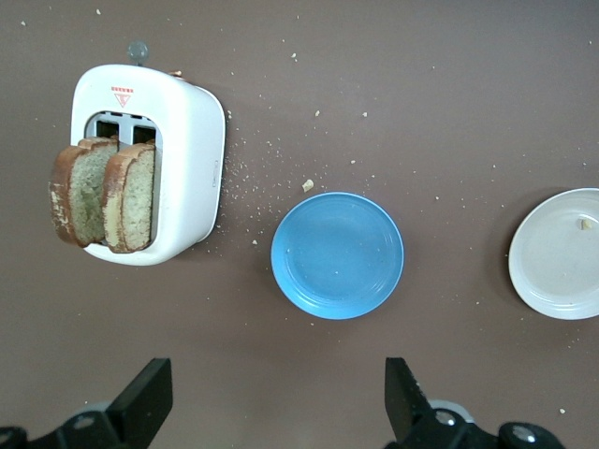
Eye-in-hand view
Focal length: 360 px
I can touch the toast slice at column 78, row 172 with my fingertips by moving 20.2cm left, 9.9cm up and 18.4cm forward.
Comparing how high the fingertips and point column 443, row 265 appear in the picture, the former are lower.
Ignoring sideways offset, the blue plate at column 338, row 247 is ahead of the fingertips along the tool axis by 39.7cm.
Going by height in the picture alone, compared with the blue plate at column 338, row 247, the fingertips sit lower.
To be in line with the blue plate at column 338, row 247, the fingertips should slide 6.5cm right.
